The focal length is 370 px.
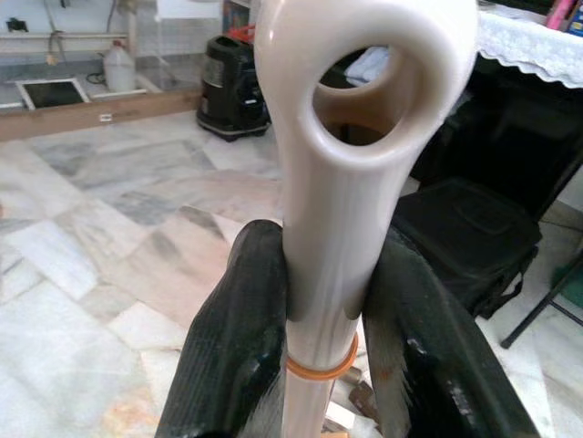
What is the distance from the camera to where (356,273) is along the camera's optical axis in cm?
7.7

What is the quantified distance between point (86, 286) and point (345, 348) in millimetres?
1072

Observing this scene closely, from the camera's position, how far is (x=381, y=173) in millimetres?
61

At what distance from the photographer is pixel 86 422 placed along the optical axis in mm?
759

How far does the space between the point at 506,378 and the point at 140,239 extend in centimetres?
121.9

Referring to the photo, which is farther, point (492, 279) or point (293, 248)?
point (492, 279)

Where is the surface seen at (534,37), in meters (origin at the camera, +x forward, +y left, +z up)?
(1.119, -0.712, 0.538)

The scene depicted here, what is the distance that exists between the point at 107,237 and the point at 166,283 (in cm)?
26.2

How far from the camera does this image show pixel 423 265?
0.078 metres

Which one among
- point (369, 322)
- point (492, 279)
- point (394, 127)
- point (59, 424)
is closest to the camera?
point (394, 127)

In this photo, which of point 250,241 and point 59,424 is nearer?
point 250,241

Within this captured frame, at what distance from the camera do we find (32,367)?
82.0 cm

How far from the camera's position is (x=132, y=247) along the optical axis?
1.128 meters

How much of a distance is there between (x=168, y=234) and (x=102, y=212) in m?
0.239

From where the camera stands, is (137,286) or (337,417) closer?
(337,417)

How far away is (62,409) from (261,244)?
3.044ft

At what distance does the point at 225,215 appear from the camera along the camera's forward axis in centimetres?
132.2

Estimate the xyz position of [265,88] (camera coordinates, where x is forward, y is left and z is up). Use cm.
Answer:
(6.1, 0.5, 2.1)

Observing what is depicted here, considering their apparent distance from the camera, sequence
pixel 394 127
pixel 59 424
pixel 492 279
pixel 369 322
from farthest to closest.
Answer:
pixel 492 279
pixel 59 424
pixel 369 322
pixel 394 127

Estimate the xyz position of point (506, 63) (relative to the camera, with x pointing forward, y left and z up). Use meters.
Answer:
(1.167, -0.659, 0.482)

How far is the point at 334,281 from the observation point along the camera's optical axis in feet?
0.255

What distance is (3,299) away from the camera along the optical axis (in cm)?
92.4

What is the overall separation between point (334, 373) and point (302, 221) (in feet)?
0.200
